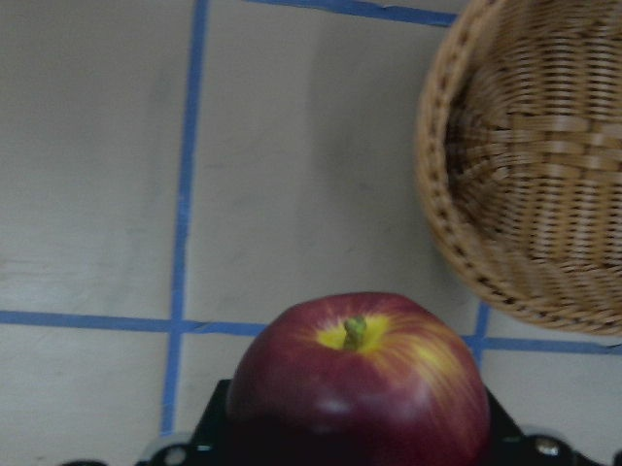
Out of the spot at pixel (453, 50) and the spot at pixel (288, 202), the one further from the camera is the spot at pixel (288, 202).
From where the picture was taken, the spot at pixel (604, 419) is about 38.1 centimetres away.
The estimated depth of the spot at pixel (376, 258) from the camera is 34.1 centimetres.
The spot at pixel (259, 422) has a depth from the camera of 12.5 centimetres.
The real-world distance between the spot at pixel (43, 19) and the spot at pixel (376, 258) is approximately 28.1 centimetres.
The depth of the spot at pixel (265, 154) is 32.3 centimetres.
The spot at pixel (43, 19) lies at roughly 29.7 centimetres from the camera.
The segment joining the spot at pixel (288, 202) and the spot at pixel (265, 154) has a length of 3.8 centimetres.
